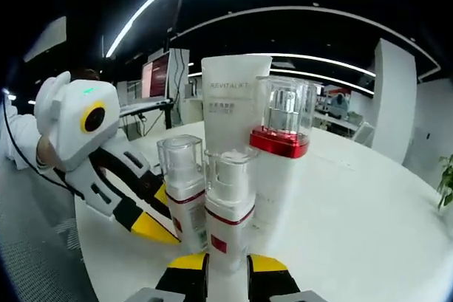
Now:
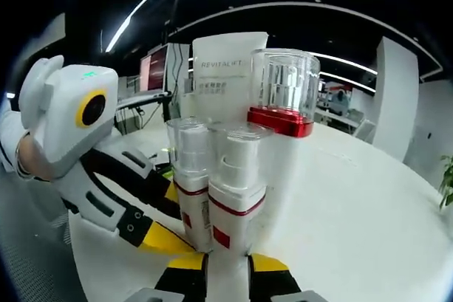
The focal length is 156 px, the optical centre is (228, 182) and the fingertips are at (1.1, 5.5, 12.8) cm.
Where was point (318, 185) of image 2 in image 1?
[317, 192]
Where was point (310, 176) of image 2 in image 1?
[310, 183]
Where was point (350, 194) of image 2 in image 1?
[348, 199]
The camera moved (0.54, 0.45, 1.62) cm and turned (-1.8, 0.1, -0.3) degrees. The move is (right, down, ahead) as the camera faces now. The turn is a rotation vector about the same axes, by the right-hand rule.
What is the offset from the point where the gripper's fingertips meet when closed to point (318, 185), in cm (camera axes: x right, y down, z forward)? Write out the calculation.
Same point in image 1: (317, 192)
Lens distortion: too large to triangulate
Depth by eye ≈ 25.4 cm
Right of the camera ≈ 16.4 cm
Down from the camera ≈ 0.7 cm
From the fingertips = (right, down, depth) − fingertips = (16.4, 0.7, 25.4) − (1.1, 5.5, 12.8) = (15.3, -4.8, 12.6) cm
Would the fingertips close on that exact spot? no
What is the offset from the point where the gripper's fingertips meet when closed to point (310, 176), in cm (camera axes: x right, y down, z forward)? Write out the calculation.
Same point in image 1: (310, 183)
Lens distortion: small
Corrected for the turn = (310, 183) rotated by (1.8, -0.1, 0.3) degrees = (310, 179)
Shift in y = 179 − 176 = 3 px, too small to triangulate
Depth by eye ≈ 28.0 cm
Right of the camera ≈ 16.2 cm
Down from the camera ≈ -1.2 cm
From the fingertips = (right, down, depth) − fingertips = (16.2, -1.2, 28.0) − (1.1, 5.5, 12.8) = (15.1, -6.7, 15.2) cm
Would the fingertips close on that exact spot? no
